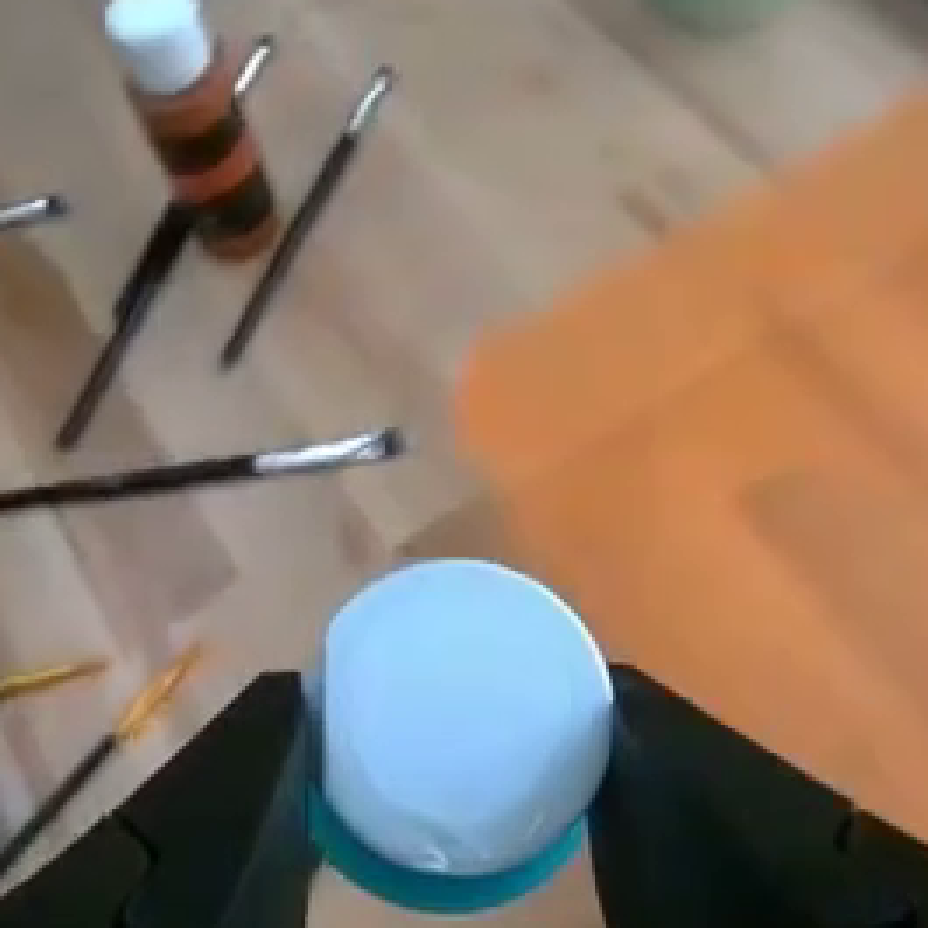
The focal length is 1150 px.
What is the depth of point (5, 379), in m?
0.409
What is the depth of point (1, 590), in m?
0.370
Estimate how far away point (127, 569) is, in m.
0.365
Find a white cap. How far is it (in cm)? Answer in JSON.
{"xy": [467, 719], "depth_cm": 9.3}
